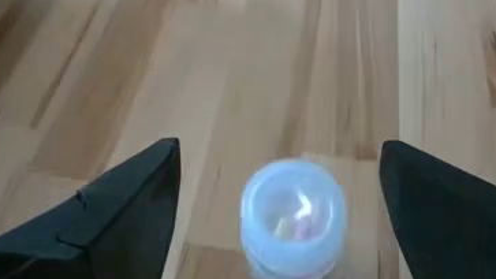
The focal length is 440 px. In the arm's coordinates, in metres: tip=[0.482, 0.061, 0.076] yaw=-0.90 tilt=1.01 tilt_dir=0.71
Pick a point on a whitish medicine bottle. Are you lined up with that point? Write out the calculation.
Whitish medicine bottle: pixel (293, 224)
Going straight down, the gripper lands at: (289, 207)
Error right in the image ≈ 0.000 m
Error up in the image ≈ -0.004 m
Image right, in the arm's axes = (cos(yaw), sin(yaw)) = (cos(-0.90), sin(-0.90)) = (0.622, -0.783)
Image up, in the arm's axes = (-sin(yaw), cos(yaw)) = (0.783, 0.622)
Move = error right × image right + error up × image up = 0.000 × (0.622, -0.783) + (-0.004) × (0.783, 0.622) = (-0.003, -0.002) m
New position = tip + move = (0.482, 0.061) + (-0.003, -0.002) = (0.479, 0.059) m
Distance to move = √((-0.003)² + (-0.002)²) = 0.004 m
Lined up (within 0.02 m)? 0.004 < 0.02, so yes
